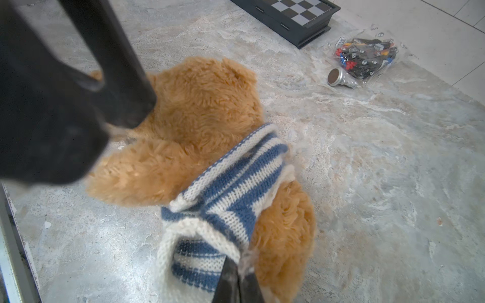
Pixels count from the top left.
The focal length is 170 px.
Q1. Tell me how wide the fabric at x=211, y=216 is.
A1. It measures about 1.8 in.

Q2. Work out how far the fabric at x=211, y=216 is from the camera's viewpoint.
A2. Approximately 3.7 in.

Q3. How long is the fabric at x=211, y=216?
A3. It's 4.8 in long.

